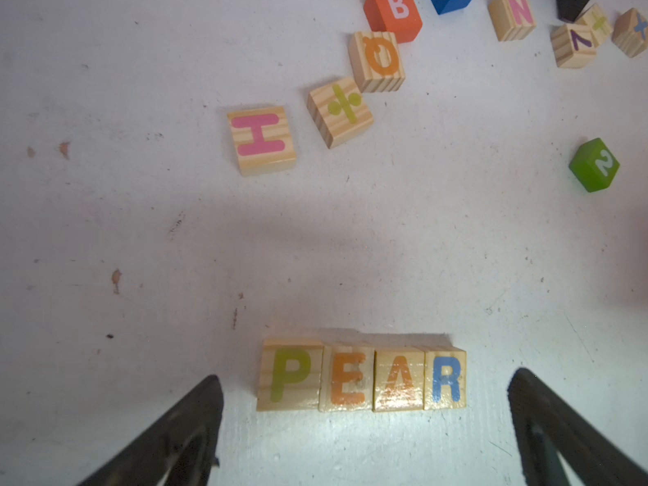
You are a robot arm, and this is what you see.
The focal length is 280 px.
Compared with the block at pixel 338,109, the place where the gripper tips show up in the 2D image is lower.
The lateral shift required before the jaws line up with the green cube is 19.3 cm to the right.
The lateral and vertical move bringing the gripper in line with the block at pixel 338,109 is 0.9 cm to the left and 7.7 cm up.
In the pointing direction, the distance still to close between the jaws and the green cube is 16.0 cm.
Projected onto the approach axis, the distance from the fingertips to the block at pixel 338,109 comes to 11.2 cm.
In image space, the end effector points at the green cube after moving up.
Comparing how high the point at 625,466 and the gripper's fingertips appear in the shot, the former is lower.
